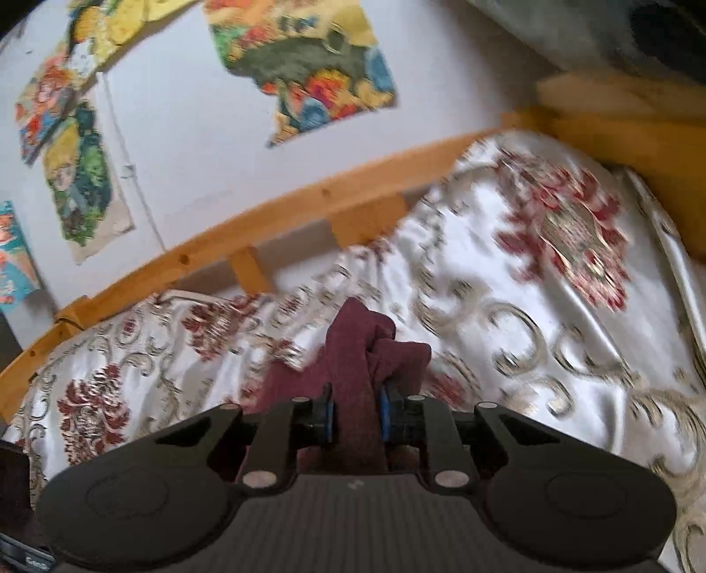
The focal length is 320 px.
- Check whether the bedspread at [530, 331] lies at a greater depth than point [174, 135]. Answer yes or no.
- No
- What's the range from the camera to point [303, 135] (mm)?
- Maybe 507 mm.
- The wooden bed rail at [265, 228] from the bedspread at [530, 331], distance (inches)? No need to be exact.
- About 17 in apart.
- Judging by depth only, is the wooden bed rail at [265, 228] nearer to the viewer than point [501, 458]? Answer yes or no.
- No
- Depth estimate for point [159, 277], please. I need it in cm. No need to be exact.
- Maybe 56 cm.
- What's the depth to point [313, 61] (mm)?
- Estimated at 443 mm.
